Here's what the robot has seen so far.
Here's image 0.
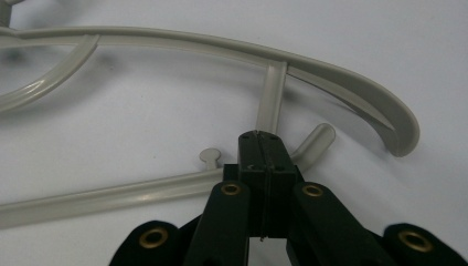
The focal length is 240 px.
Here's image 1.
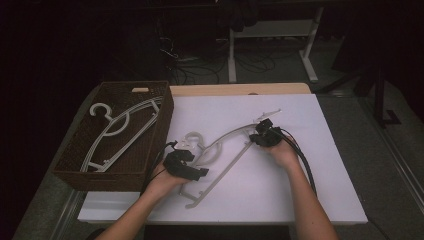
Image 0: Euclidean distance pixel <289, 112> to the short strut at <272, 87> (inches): 1.1
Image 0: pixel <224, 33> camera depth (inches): 6.3
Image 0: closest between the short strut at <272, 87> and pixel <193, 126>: short strut at <272, 87>
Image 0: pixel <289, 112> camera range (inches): 5.3
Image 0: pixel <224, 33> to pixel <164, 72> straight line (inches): 1.9
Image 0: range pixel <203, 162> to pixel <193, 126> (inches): 0.8
